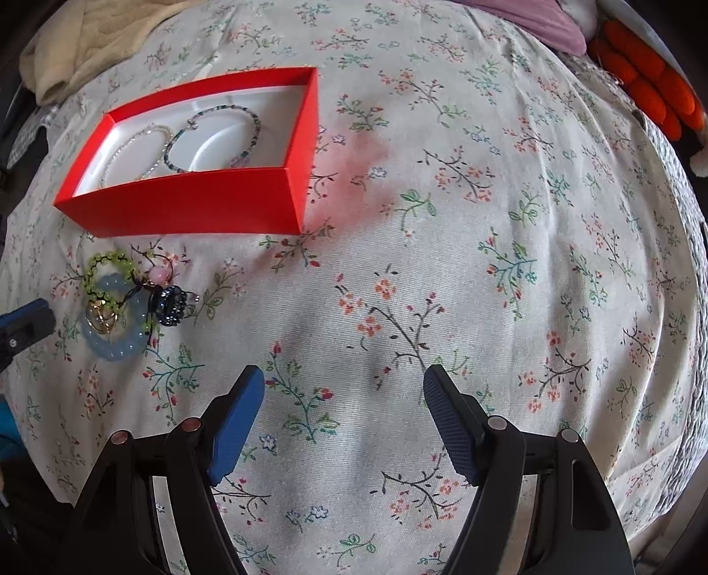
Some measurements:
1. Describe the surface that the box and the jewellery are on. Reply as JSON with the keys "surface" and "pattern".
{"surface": "whitish cloth", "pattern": "small flowers and leafy sprigs"}
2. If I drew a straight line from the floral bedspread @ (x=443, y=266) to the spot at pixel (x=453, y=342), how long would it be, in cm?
It's about 4.2 cm.
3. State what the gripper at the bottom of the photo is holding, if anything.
Nothing; its jaws are empty
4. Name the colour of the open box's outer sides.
Red
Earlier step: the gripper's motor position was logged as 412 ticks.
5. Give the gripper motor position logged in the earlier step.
412 ticks
